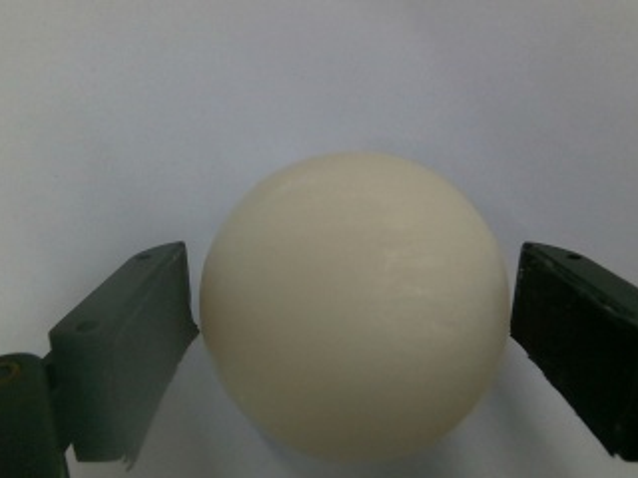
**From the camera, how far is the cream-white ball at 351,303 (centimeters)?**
8.6 cm

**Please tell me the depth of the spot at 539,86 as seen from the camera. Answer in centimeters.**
12.8 cm

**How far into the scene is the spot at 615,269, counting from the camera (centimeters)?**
12.3 cm

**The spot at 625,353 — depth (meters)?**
0.065 m

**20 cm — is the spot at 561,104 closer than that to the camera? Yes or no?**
Yes

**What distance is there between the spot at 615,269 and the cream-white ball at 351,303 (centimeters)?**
8.6 cm

